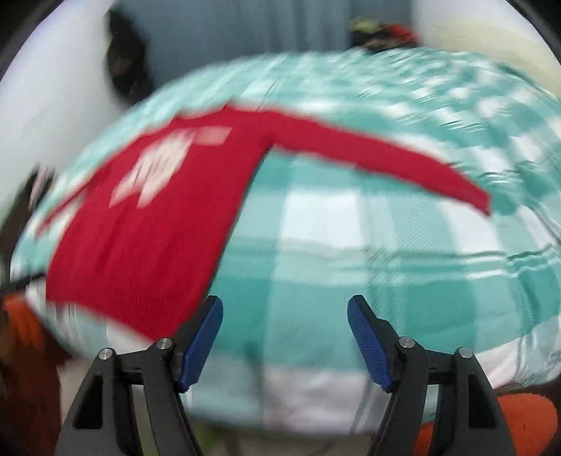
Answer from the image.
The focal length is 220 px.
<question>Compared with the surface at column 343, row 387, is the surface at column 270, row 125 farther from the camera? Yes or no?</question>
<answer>yes</answer>
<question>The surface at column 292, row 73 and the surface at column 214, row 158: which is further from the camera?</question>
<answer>the surface at column 292, row 73</answer>
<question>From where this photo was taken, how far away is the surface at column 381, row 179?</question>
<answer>23.6 centimeters</answer>
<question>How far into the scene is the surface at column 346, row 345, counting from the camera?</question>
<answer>13.1 centimeters</answer>
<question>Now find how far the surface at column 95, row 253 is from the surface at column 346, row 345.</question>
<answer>30.4 centimeters</answer>
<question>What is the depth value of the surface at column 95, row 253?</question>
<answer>20.7 centimeters</answer>
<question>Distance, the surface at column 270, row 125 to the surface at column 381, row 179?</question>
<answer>22.5 centimeters</answer>
